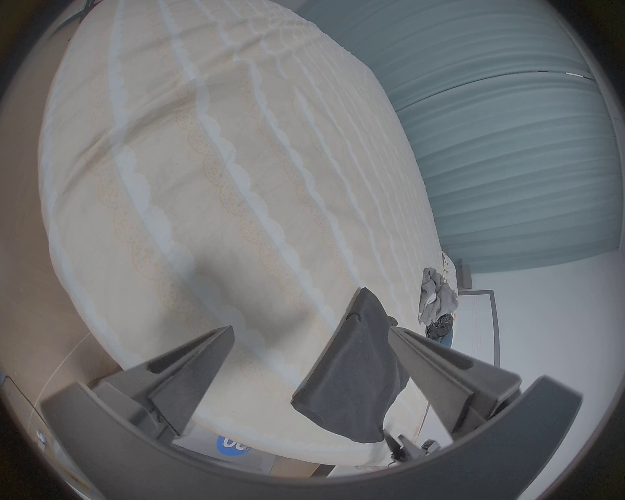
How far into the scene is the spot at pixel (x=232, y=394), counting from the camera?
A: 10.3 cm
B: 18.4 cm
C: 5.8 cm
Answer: A
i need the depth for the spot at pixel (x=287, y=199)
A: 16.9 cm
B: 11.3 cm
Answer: A
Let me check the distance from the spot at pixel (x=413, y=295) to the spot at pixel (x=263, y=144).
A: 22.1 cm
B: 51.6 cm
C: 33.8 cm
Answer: B
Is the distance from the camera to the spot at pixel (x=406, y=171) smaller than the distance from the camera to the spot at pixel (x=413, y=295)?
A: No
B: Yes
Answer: A
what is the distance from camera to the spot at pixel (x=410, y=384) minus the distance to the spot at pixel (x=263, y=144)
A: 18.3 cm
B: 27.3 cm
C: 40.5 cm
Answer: B
